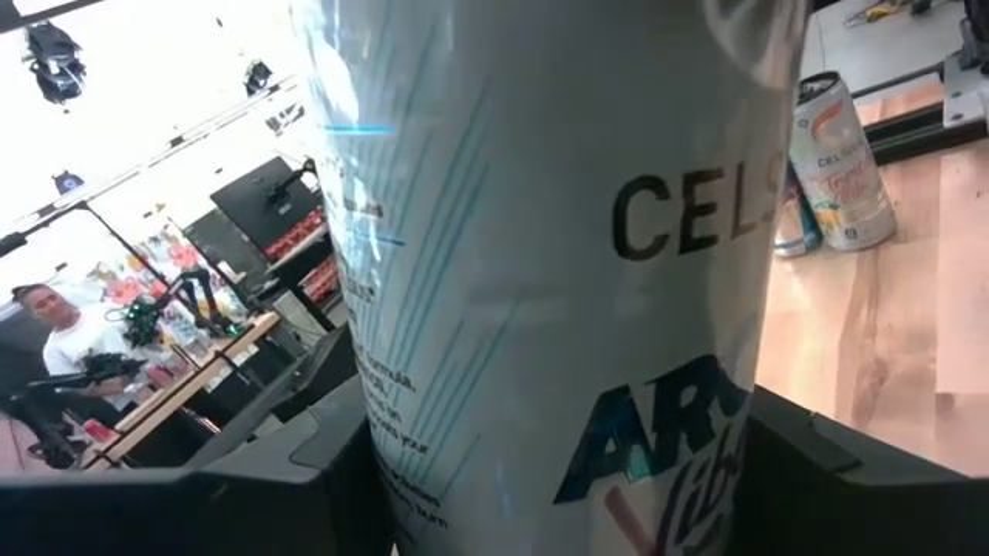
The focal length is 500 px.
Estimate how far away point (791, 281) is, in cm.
47.7
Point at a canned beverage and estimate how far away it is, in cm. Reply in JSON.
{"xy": [543, 309], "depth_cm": 5.1}
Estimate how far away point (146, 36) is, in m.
3.893
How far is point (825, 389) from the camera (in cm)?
36.4
